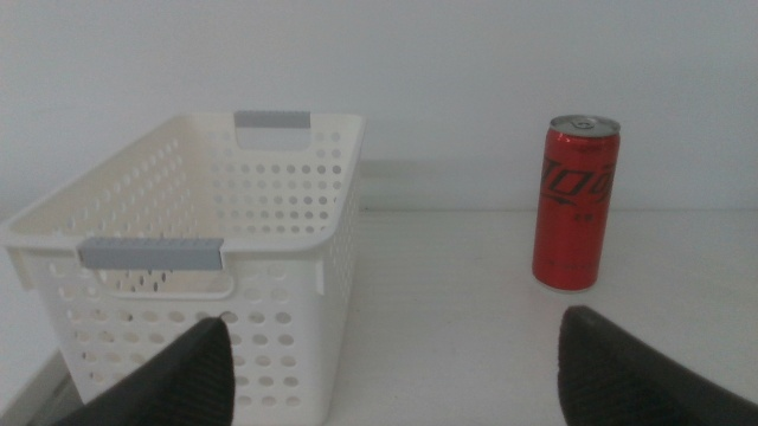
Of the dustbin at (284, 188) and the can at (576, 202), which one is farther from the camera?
the dustbin
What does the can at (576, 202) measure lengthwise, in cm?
approx. 14.8 cm
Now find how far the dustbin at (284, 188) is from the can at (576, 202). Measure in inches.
approx. 10.9 in
